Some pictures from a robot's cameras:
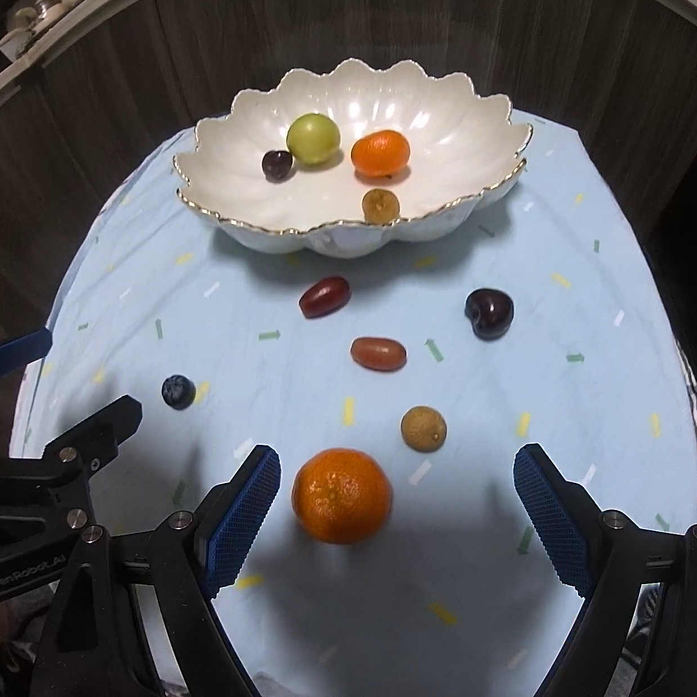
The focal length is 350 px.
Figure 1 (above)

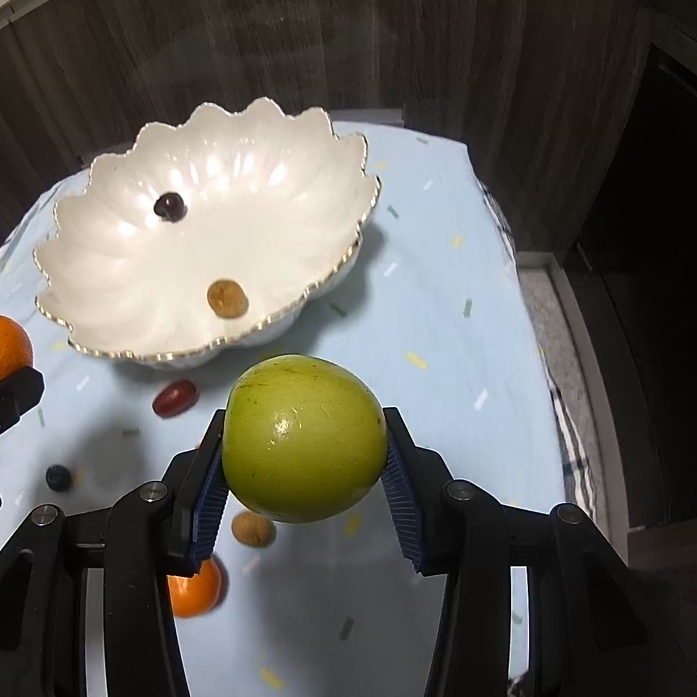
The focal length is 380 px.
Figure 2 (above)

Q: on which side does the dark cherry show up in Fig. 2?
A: Left
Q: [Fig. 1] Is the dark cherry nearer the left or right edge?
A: Right
